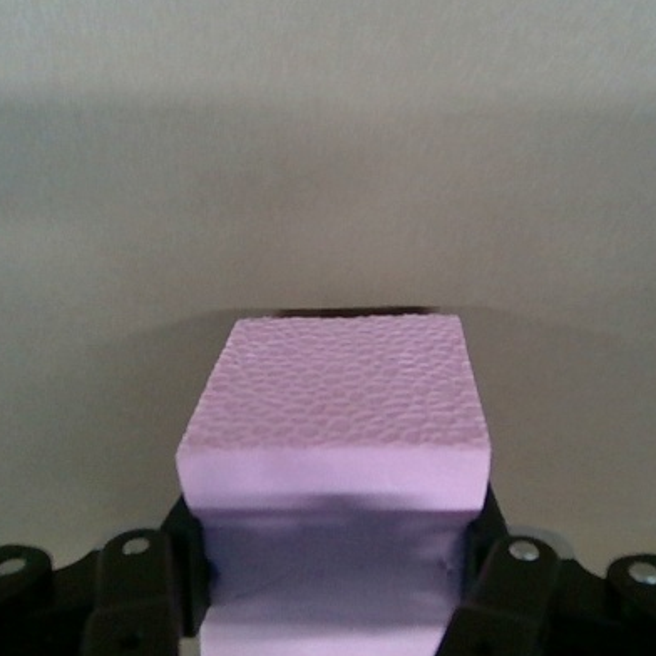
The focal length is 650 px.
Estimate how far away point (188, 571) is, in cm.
12.4
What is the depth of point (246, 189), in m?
0.174
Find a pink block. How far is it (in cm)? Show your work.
Location: (333, 459)
Edges: (181, 486), (486, 486)
Apparent size = 486 − 181 = 305 px
Physical size ≈ 5.9 cm
Distance = focal length × physical size / apparent size = 650 × 5.9 / 305 = 12.6 cm
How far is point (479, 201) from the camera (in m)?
0.175
